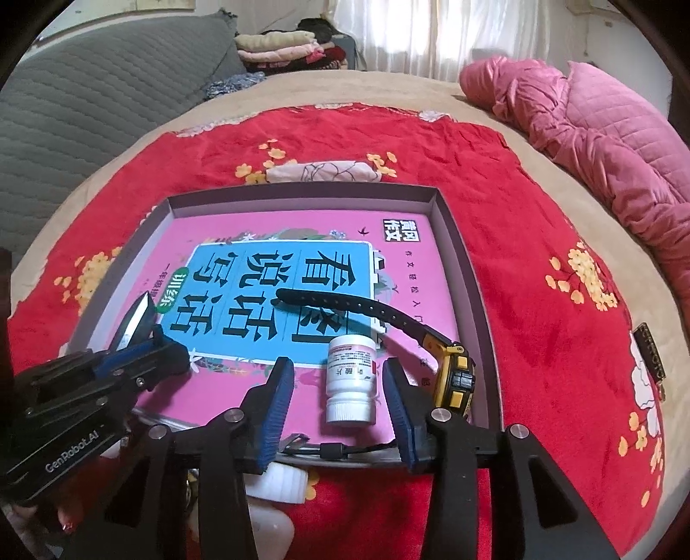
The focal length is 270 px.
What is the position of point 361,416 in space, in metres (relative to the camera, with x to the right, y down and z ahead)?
(0.010, 0.057, 0.116)

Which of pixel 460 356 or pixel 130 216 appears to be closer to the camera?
pixel 460 356

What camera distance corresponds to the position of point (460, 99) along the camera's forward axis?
73.3 centimetres

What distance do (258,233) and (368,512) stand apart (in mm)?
237

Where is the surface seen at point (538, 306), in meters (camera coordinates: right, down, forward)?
(0.167, 0.009, 0.179)

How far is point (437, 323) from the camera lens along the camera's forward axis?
0.17 meters

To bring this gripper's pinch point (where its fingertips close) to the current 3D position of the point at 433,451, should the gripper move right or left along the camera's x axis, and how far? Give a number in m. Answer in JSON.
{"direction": "right", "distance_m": 0.026}

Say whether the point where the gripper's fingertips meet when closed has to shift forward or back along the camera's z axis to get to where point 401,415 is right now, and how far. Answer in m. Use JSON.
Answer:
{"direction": "back", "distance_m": 0.047}

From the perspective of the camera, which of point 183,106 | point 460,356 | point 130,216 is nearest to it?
point 460,356

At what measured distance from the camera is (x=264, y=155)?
326 millimetres

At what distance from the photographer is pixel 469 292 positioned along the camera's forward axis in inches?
6.38

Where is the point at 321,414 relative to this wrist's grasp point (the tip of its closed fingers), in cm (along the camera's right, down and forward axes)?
(-1.2, 3.0, 1.0)

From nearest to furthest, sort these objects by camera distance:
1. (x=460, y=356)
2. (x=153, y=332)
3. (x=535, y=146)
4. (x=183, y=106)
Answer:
(x=460, y=356) < (x=153, y=332) < (x=535, y=146) < (x=183, y=106)

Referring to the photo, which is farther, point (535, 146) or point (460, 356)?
point (535, 146)

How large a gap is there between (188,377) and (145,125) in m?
1.01

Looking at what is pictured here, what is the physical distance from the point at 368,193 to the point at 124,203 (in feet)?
1.25

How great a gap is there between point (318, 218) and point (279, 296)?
0.337 ft

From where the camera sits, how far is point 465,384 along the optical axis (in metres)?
0.10

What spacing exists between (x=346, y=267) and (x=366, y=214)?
0.07 metres

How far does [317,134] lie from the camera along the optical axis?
0.37 metres

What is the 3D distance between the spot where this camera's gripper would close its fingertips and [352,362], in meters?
0.006

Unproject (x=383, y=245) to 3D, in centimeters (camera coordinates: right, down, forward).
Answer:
(3.7, -4.3, 22.2)

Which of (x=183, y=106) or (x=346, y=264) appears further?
(x=183, y=106)

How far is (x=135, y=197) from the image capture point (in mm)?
309

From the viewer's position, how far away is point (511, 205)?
0.27 m

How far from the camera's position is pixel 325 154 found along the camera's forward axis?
0.33m

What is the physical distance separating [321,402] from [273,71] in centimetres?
186.5
